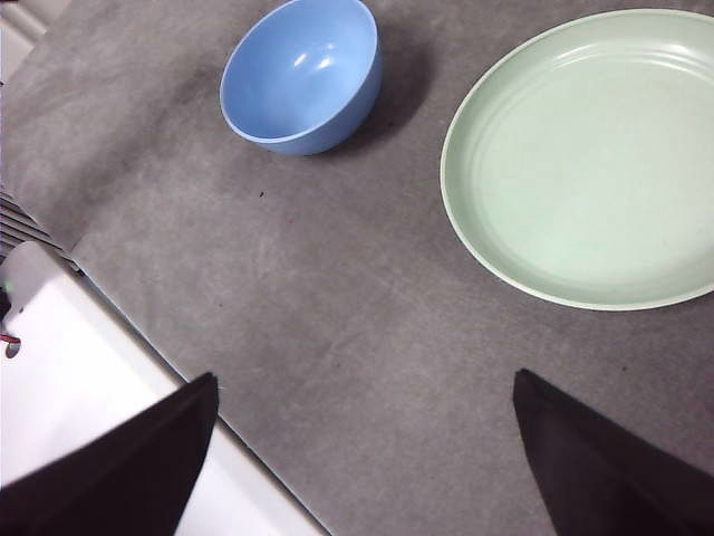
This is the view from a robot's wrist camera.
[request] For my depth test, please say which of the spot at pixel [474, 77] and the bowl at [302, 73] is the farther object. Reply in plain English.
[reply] The bowl at [302, 73] is further.
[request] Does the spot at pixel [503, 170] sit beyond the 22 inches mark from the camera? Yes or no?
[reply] no
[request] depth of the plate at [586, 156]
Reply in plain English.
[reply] Close to 13.0 inches.
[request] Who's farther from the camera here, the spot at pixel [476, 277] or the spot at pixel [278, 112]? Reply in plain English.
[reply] I think the spot at pixel [278, 112].
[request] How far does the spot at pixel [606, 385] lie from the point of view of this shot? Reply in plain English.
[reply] Looks like 11.0 inches.
